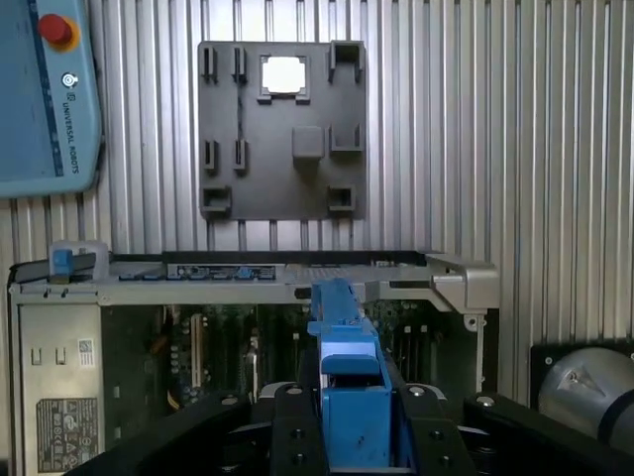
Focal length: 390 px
(1) How far back from the lens is the spot at column 307, row 112? A rough figure will do.
Solution: about 48cm
(2) Let me know the depth of the spot at column 36, row 235. A rough figure will do.
Solution: about 48cm
(3) How much distance separates the camera from the spot at column 105, row 432? A rough figure will do.
Solution: about 33cm
(4) From where the camera sits, does the spot at column 535, row 317 lie nearer than the spot at column 361, row 355? (yes/no)
Solution: no
(5) Distance, the spot at column 36, row 87 to the spot at column 535, row 317? A rough figure will do.
Solution: about 67cm
